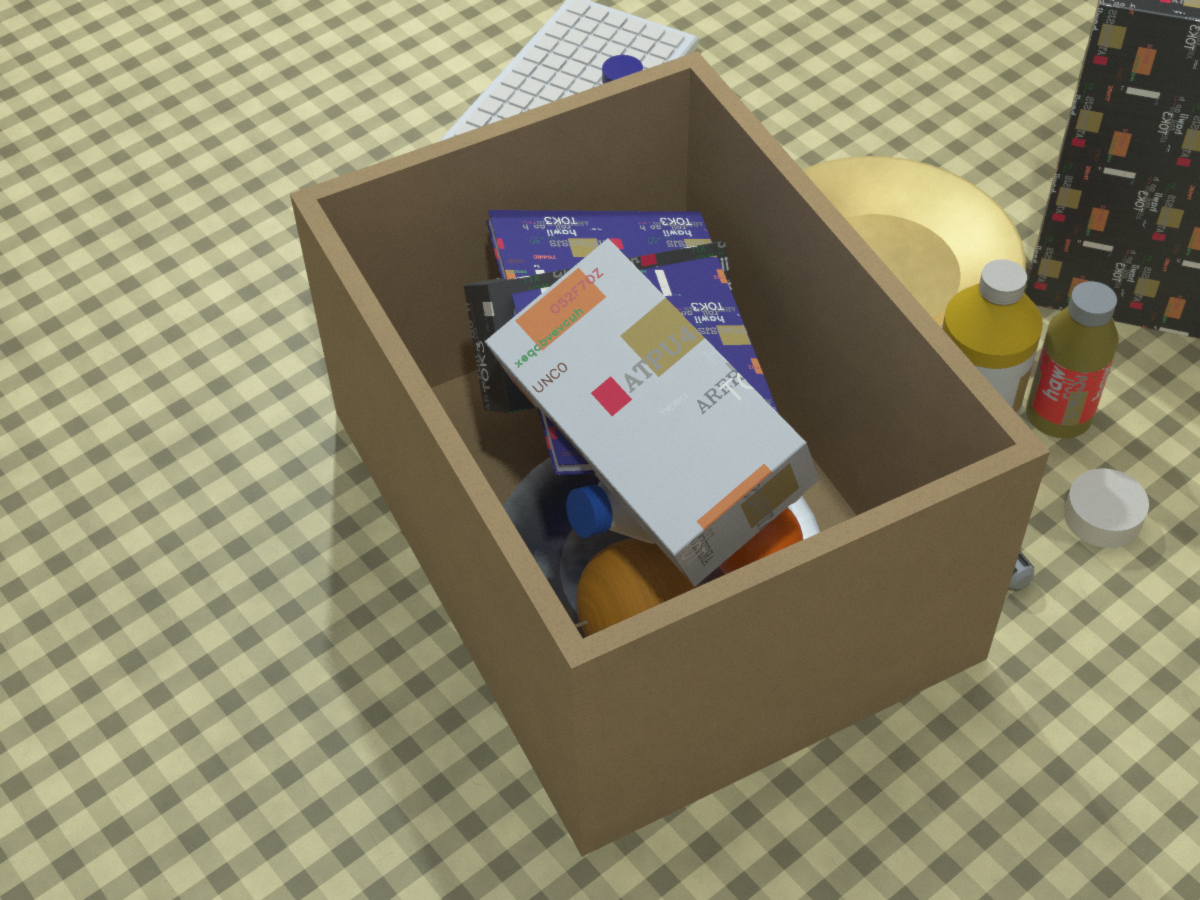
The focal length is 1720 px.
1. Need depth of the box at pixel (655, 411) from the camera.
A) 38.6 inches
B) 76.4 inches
A
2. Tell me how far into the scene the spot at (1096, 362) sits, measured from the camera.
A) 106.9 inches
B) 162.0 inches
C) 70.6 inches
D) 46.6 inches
D
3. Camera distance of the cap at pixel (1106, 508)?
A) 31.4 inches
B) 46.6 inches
B
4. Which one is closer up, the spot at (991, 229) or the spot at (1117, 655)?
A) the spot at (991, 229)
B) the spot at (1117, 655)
B
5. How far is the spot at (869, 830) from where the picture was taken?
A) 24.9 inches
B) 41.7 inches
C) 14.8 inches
B
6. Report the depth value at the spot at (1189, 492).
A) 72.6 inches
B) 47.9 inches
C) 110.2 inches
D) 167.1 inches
B
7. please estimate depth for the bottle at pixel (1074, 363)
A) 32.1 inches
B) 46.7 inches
B
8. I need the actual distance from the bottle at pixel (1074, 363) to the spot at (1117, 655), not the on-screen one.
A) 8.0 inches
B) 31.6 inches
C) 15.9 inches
A
